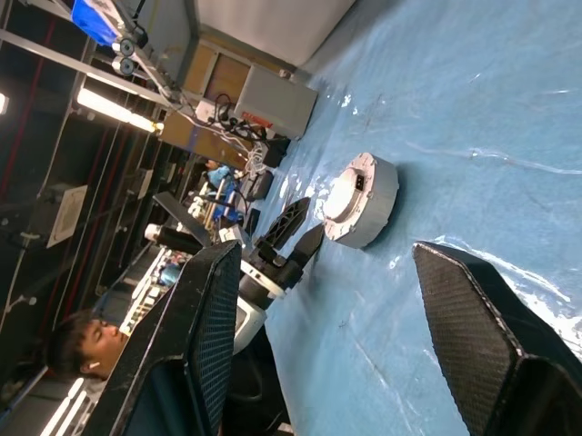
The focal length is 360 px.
est. distance pixel (516, 407) to pixel (356, 248) (cm): 26.7
pixel (417, 366) camera depth (cm): 21.8
pixel (534, 182) distance to camera (cm): 18.8
estimated depth of pixel (244, 96) (cm): 80.0
pixel (397, 414) z-depth (cm): 21.8
pixel (516, 407) depth from viewpoint (cm): 6.2
